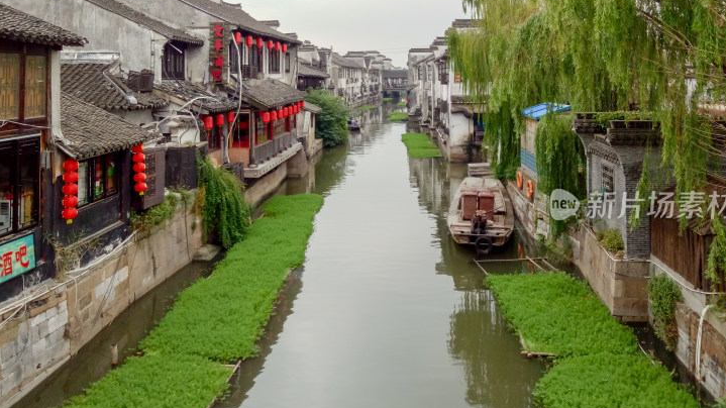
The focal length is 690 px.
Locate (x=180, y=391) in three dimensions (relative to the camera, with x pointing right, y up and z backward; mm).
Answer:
(-2767, -2836, -10550)

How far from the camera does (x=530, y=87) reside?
58.5 feet

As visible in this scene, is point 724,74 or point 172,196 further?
point 172,196

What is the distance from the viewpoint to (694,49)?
10.1 metres

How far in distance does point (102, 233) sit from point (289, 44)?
2536cm

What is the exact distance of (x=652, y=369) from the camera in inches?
438

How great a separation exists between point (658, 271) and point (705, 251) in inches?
95.7

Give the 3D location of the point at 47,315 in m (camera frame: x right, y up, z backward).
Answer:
(-5.04, -1.78, -11.16)

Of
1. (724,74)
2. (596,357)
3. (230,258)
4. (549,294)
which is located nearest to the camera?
(724,74)

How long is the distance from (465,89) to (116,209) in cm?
1298

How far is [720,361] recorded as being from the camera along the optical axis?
10123mm

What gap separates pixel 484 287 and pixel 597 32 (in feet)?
25.4

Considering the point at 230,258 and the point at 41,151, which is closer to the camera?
the point at 41,151

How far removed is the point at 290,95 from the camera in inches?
1269

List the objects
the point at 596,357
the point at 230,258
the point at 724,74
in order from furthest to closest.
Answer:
the point at 230,258
the point at 596,357
the point at 724,74

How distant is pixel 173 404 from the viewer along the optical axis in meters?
10.1

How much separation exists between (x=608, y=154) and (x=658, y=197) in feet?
6.56

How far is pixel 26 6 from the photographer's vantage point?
21396mm

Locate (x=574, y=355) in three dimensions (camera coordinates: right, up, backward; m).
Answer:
(3.66, -2.64, -12.02)

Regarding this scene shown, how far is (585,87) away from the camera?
14.6m

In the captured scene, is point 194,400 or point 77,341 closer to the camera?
point 194,400

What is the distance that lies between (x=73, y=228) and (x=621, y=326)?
10274 mm

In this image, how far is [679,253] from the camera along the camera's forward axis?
1203 cm
